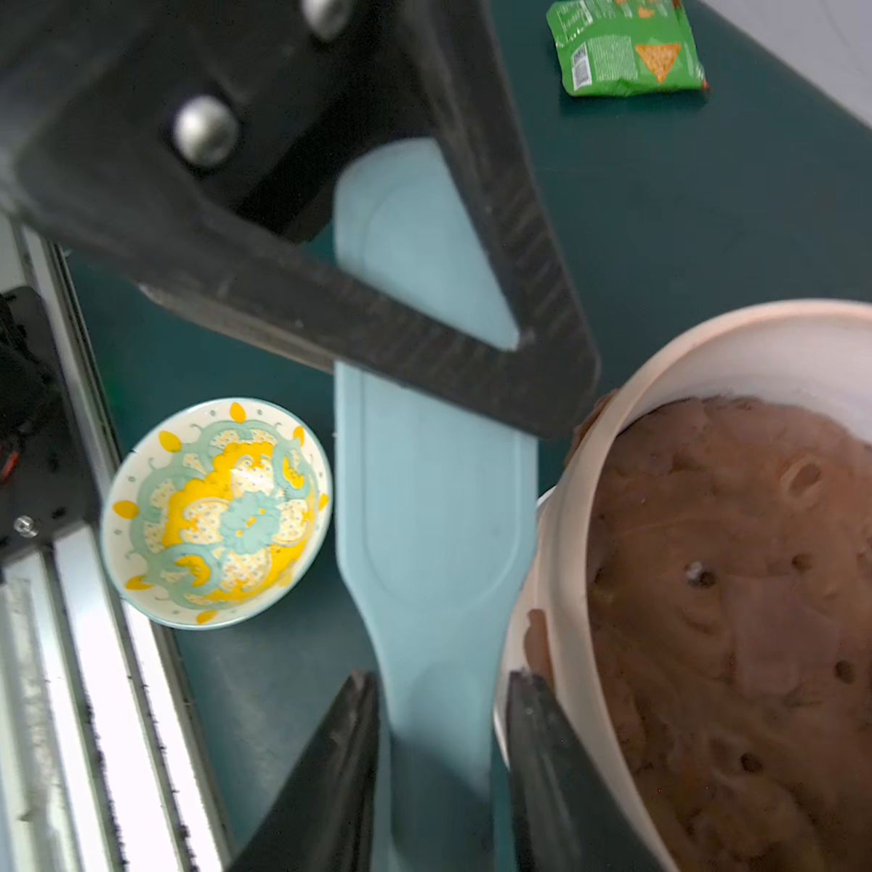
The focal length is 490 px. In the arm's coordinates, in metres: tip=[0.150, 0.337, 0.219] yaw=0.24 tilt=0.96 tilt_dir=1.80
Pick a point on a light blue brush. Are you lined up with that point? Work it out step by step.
Light blue brush: at (434, 485)
Going straight down, the gripper lands at: (429, 707)
Gap right in the image ≈ 0.000 m
Gap up in the image ≈ 0.028 m
Image right, in the arm's axes = (cos(yaw), sin(yaw)) = (cos(0.24), sin(0.24)) = (0.971, 0.238)
Image up, in the arm's axes = (-sin(yaw), cos(yaw)) = (-0.238, 0.971)
Move = gap right × image right + gap up × image up = 0.000 × (0.971, 0.238) + 0.028 × (-0.238, 0.971) = (-0.007, 0.027) m
Goal = tip + move = (0.150, 0.337) + (-0.007, 0.027) = (0.143, 0.364) m
Distance to move = √((-0.007)² + 0.027²) = 0.028 m
Lined up (within 0.02 m)? 0.028 ≥ 0.02, so no
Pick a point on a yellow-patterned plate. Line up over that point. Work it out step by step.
Yellow-patterned plate: at (216, 506)
Going straight down, the gripper lands at: (429, 707)
Gap right in the image ≈ -0.139 m
Gap up in the image ≈ 0.110 m
Image right, in the arm's axes = (cos(yaw), sin(yaw)) = (cos(0.24), sin(0.24)) = (0.971, 0.238)
Image up, in the arm's axes = (-sin(yaw), cos(yaw)) = (-0.238, 0.971)
Move = gap right × image right + gap up × image up = -0.139 × (0.971, 0.238) + 0.110 × (-0.238, 0.971) = (-0.161, 0.074) m
Goal = tip + move = (0.150, 0.337) + (-0.161, 0.074) = (-0.011, 0.411) m
Distance to move = √((-0.161)² + 0.074²) = 0.177 m
Lined up already (within 0.02 m)? 0.177 ≥ 0.02, so no
